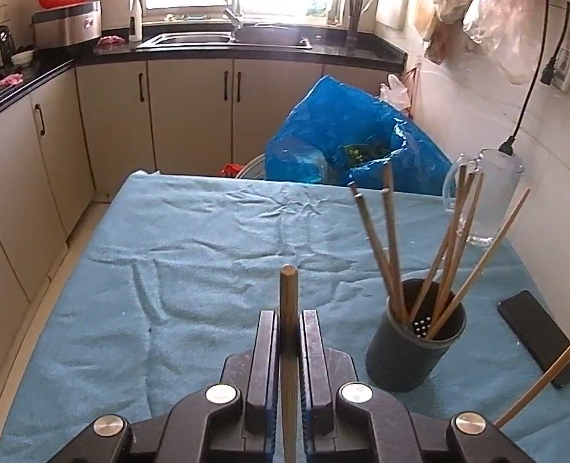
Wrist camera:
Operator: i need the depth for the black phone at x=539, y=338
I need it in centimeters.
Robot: 40.2 cm
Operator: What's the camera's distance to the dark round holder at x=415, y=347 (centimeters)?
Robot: 30.2 cm
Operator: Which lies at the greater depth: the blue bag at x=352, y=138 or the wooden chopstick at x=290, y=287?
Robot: the blue bag
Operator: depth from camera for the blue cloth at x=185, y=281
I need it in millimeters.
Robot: 453 mm
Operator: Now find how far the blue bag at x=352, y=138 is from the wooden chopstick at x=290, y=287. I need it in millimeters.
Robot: 850 mm
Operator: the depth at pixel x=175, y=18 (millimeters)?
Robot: 1725 mm
